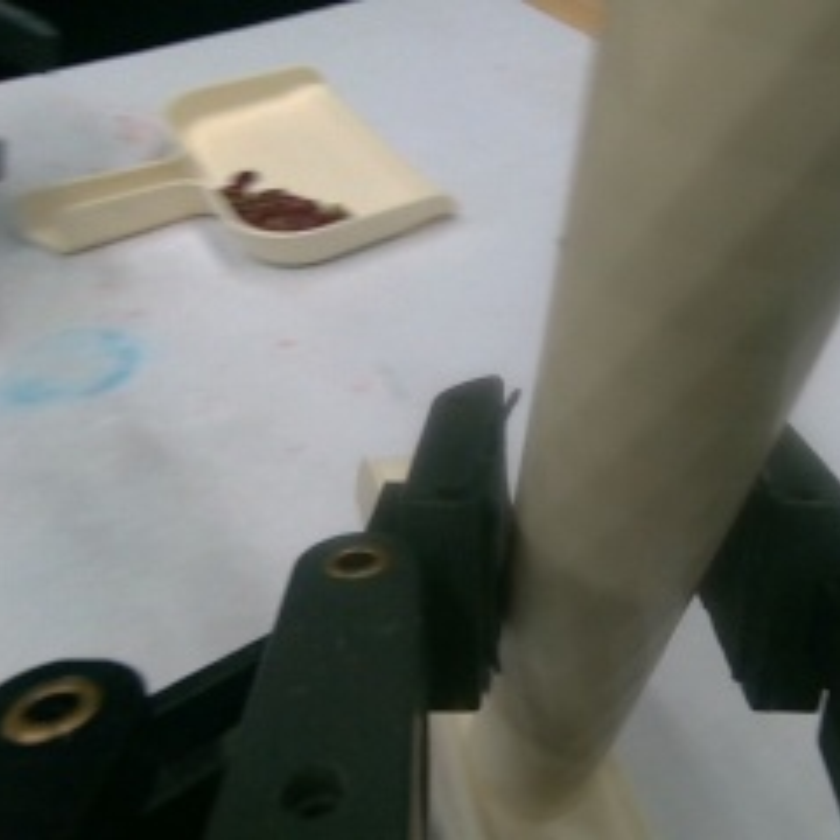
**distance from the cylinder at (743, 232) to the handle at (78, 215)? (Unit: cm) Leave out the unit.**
39.5

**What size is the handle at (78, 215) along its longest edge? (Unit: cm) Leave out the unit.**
8.8

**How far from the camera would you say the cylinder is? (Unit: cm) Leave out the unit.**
5.4

